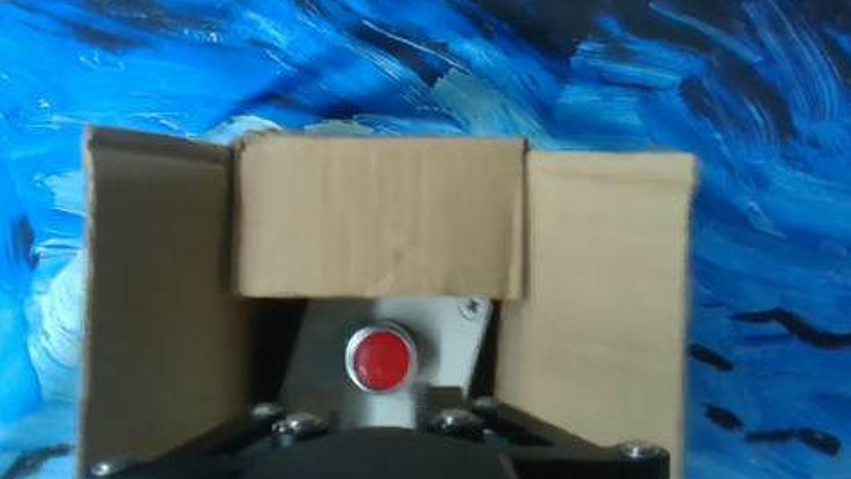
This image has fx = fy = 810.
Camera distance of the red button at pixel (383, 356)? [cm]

Somewhere near 32.0 cm.

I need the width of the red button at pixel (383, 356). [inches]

It's about 0.9 in across.

